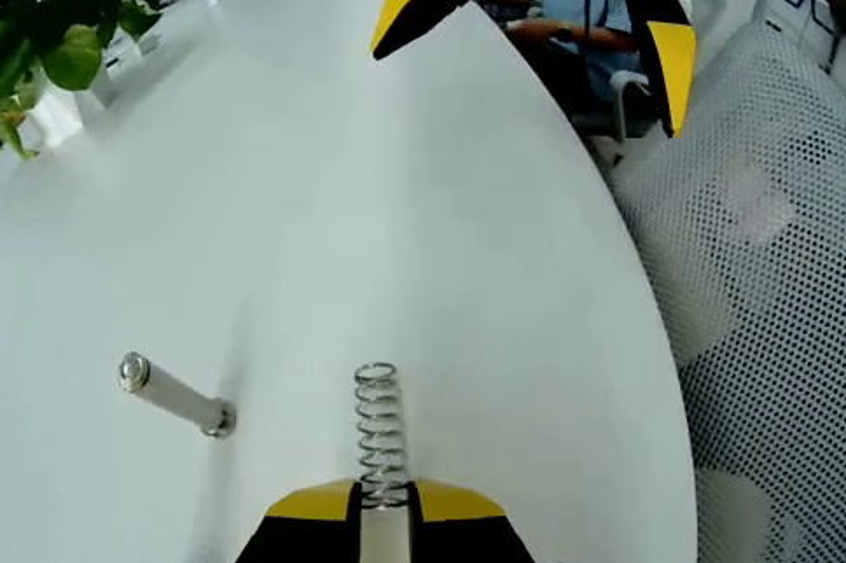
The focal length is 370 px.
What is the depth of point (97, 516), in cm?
12.0
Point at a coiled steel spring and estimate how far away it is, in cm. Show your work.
Pixel: (378, 422)
Edge pixels: (358, 437), (405, 434)
Size in the image = sqrt((405 - 358)^2 + (437 - 434)^2) = 47 px
True size: about 1.7 cm
Depth = focal length * true size / size in the image = 370 * 1.7 / 47 = 13.4 cm
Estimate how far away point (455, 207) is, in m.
0.180
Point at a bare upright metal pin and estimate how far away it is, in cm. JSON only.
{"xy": [173, 396], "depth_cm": 10.3}
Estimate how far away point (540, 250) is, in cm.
16.3
